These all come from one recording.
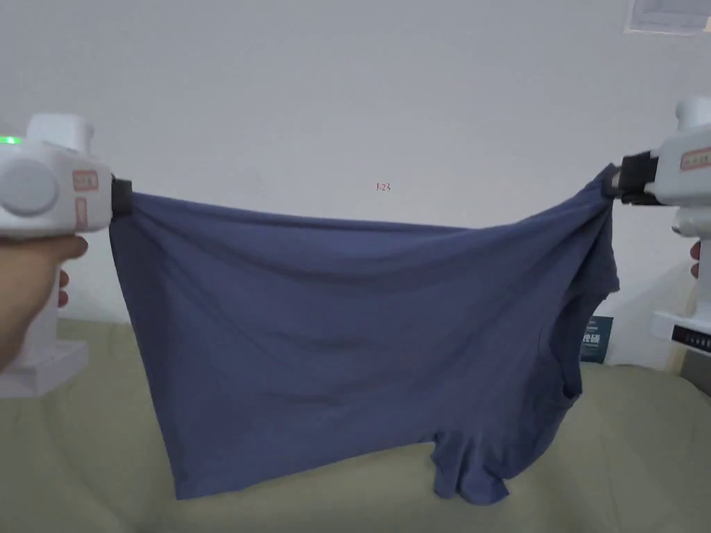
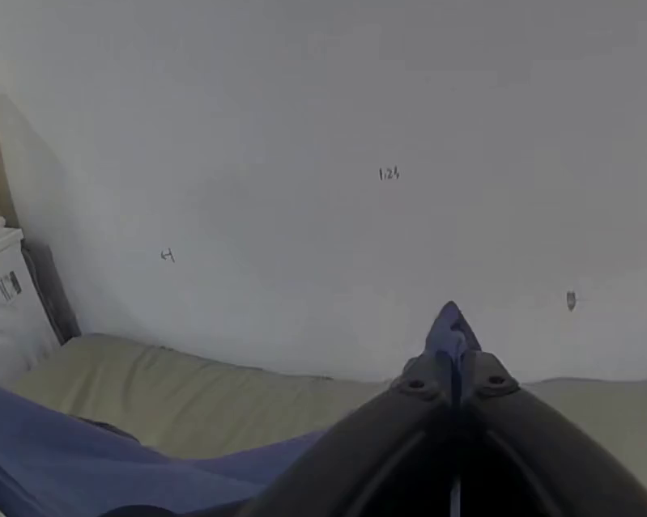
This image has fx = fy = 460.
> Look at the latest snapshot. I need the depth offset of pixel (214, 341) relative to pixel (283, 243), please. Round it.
about 10 inches
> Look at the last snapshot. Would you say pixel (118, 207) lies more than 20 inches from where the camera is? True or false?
true
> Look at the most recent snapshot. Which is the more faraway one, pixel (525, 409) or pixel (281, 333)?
pixel (281, 333)
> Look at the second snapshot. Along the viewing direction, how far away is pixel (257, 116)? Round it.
about 36 inches
